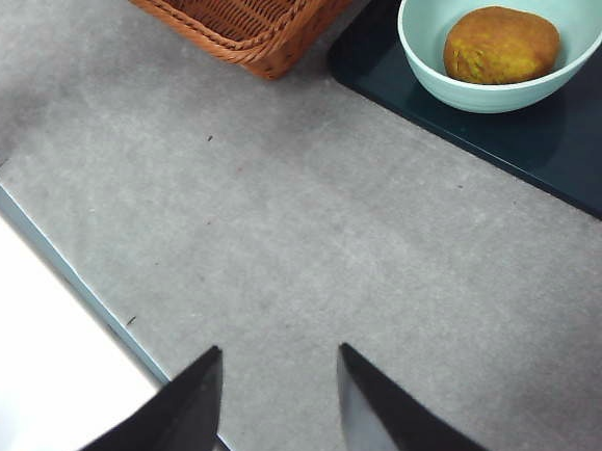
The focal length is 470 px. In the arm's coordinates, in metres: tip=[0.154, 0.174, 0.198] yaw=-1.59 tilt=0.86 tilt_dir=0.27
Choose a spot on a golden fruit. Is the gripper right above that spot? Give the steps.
Golden fruit: at (501, 45)
Going straight down, the gripper lands at: (371, 421)
Offset right in the picture ≈ 0.104 m
Offset up in the picture ≈ 0.212 m
Picture right, in the arm's axes = (cos(yaw), sin(yaw)) = (cos(-1.59), sin(-1.59)) = (-0.019, -1.000)
Picture up, in the arm's axes = (-sin(yaw), cos(yaw)) = (1.000, -0.019)
Move = offset right × picture right + offset up × picture up = 0.104 × (-0.019, -1.000) + 0.212 × (1.000, -0.019) = (0.210, -0.108) m
Goal = tip + move = (0.154, 0.174) + (0.210, -0.108) = (0.364, 0.066) m
Length of the move = √(0.210² + (-0.108)²) = 0.236 m
Lined up (within 0.02 m)? 0.236 ≥ 0.02, so no
